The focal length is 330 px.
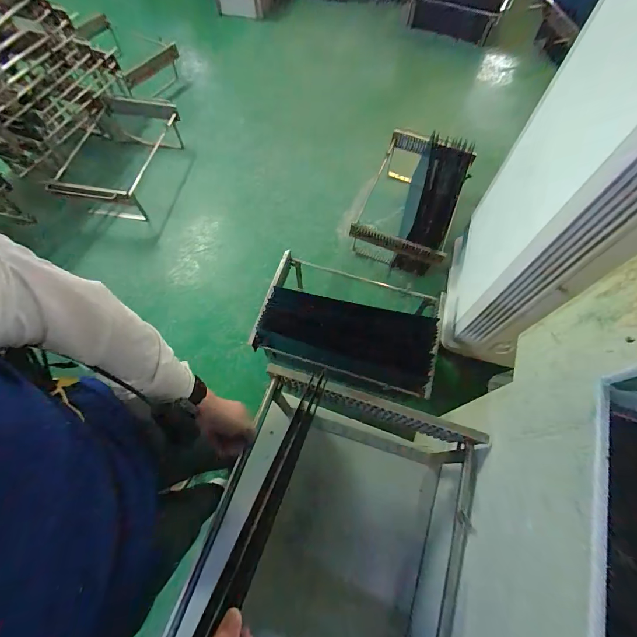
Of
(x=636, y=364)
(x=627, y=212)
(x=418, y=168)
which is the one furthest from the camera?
(x=418, y=168)

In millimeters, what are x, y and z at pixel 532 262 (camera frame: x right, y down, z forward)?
(546, -144, 848)

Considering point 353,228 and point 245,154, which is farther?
point 245,154

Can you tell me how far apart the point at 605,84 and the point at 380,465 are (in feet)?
4.418

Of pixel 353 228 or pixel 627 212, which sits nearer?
pixel 627 212

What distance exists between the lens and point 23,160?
1757 millimetres

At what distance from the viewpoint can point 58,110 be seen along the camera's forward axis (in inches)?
71.67

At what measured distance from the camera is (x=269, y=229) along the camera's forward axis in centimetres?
196.6

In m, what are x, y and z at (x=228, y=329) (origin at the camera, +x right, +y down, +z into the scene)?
(-0.401, 0.048, 1.479)

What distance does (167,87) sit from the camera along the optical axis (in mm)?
2169

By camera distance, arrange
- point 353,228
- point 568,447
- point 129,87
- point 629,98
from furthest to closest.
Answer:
point 129,87
point 353,228
point 629,98
point 568,447

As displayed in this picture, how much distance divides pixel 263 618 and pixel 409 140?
6.513 ft

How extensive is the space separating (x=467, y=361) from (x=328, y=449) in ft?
2.777

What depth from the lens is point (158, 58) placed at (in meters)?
2.114

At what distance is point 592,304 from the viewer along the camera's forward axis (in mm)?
427

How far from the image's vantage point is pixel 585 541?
0.323 meters

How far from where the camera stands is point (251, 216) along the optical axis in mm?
2007

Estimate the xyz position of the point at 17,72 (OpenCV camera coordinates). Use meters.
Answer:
(-1.464, -1.197, 1.616)

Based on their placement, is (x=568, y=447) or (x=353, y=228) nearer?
(x=568, y=447)

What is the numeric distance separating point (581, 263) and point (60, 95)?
2.464m

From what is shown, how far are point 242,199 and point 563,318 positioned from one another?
1.933m

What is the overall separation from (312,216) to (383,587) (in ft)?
5.719

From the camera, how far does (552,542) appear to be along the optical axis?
356 millimetres
